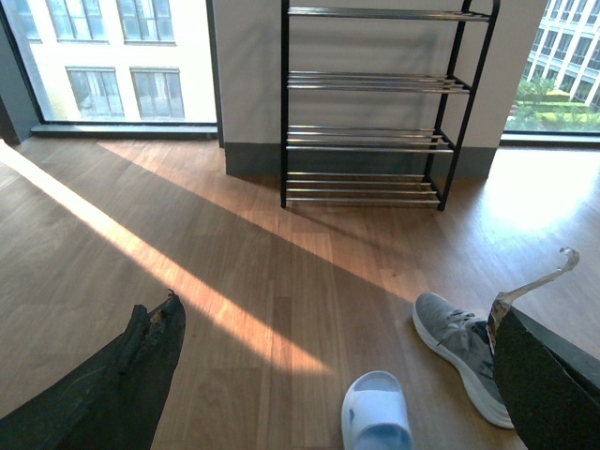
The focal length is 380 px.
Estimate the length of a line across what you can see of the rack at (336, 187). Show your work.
True span ≈ 53.9 cm
Edge pixels: (282, 104), (473, 105)
Apparent span = sqrt((473 - 282)^2 + (105 - 104)^2) = 191 px
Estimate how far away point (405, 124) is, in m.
1.25
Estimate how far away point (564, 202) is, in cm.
117.9
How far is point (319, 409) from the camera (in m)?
0.60
